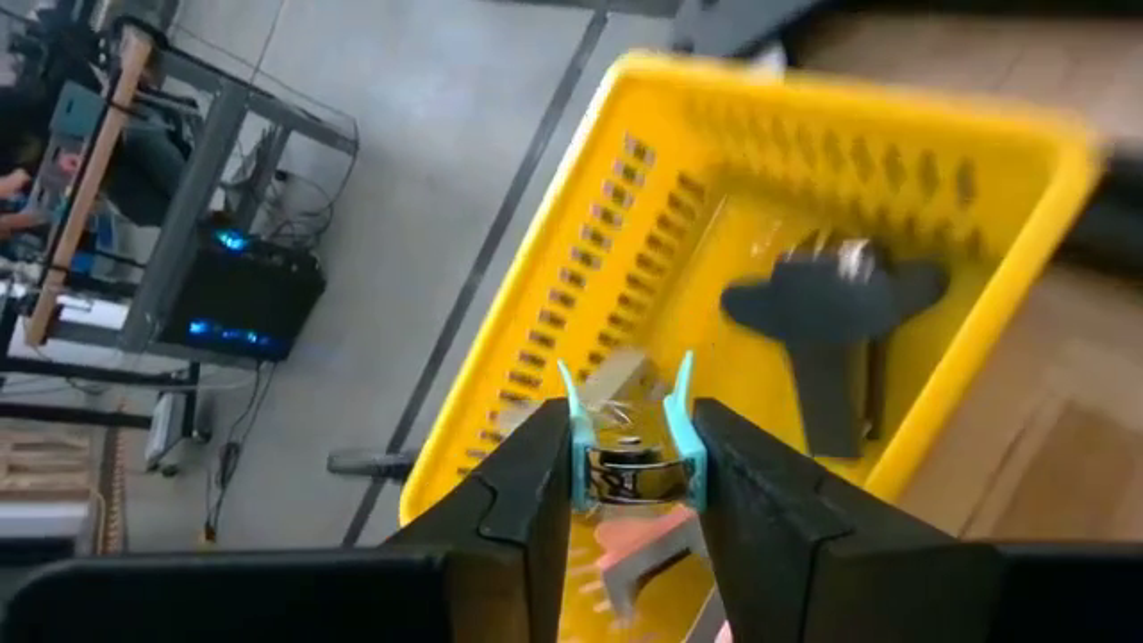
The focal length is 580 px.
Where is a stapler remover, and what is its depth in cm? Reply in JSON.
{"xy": [629, 454], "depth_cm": 9.0}
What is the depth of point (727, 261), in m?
0.189
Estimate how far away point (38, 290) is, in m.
2.064
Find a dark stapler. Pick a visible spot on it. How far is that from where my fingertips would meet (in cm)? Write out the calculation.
Where the fingertips would meet: at (638, 420), depth ≈ 10.9 cm
Dark stapler: at (836, 331), depth ≈ 13.7 cm
Ahead = object depth − fingertip depth = 13.7 − 10.9 = 2.8 cm
Right of the fingertips ≈ 5.0 cm
Down from the fingertips ≈ -1.6 cm
Distance = √(ahead² + right² + down²) = √(2.8² + 5.0² + (-1.6)²) = 5.9 cm
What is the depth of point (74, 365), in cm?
263.6
